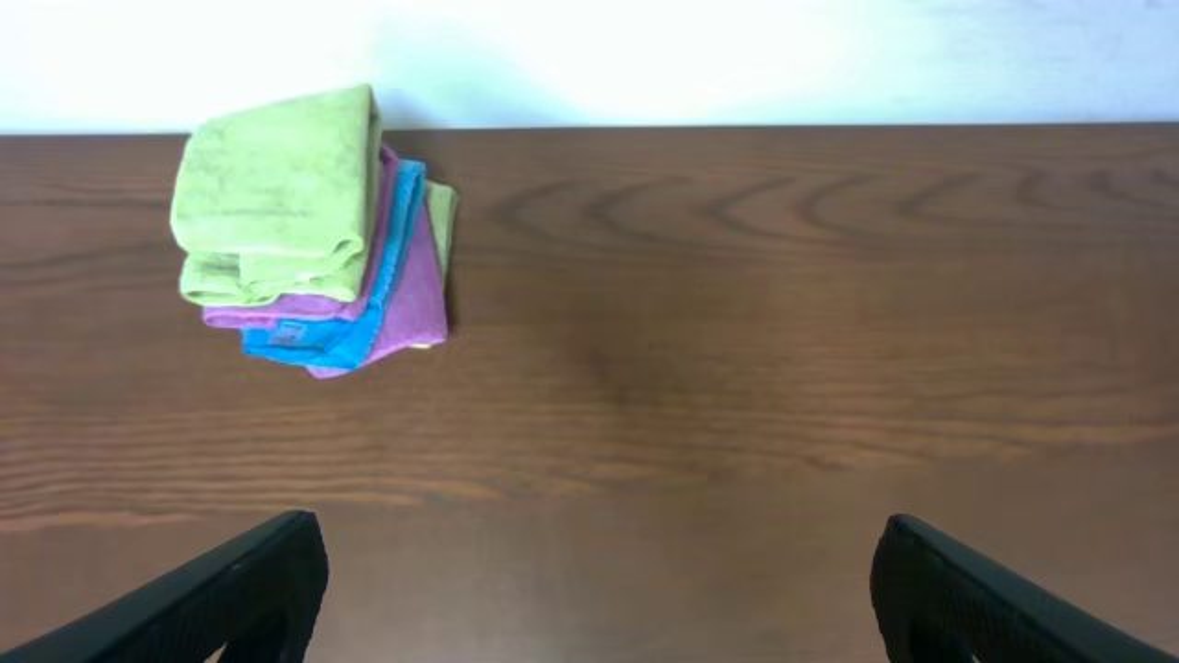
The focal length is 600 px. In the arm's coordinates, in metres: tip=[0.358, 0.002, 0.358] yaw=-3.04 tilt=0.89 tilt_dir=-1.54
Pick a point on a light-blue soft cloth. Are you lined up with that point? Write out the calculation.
Light-blue soft cloth: at (328, 343)
Where the gripper would land, going straight down: (544, 592)
Gap right in the picture ~ -0.162 m
Gap up in the picture ~ 0.162 m
Picture right, in the arm's axes = (cos(yaw), sin(yaw)) = (cos(-3.04), sin(-3.04)) = (-0.995, -0.101)
Picture up, in the arm's axes = (-sin(yaw), cos(yaw)) = (0.101, -0.995)
Move = gap right * picture right + gap up * picture up = -0.162 * (-0.995, -0.101) + 0.162 * (0.101, -0.995) = (0.178, -0.145) m
New position = tip + move = (0.358, 0.002) + (0.178, -0.145) = (0.536, -0.143) m
Length of the move = sqrt(0.178**2 + (-0.145)**2) = 0.230 m
Lined up (within 0.02 m)? 0.230 >= 0.02, so no
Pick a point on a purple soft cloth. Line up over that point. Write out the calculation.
Purple soft cloth: at (308, 306)
Where the gripper would land, going straight down: (544, 592)
Gap right in the picture ~ -0.167 m
Gap up in the picture ~ 0.175 m
Picture right, in the arm's axes = (cos(yaw), sin(yaw)) = (cos(-3.04), sin(-3.04)) = (-0.995, -0.101)
Picture up, in the arm's axes = (-sin(yaw), cos(yaw)) = (0.101, -0.995)
Move = gap right * picture right + gap up * picture up = -0.167 * (-0.995, -0.101) + 0.175 * (0.101, -0.995) = (0.184, -0.157) m
New position = tip + move = (0.358, 0.002) + (0.184, -0.157) = (0.542, -0.155) m
Length of the move = sqrt(0.184**2 + (-0.157)**2) = 0.242 m
Lined up already (within 0.02 m)? 0.242 >= 0.02, so no
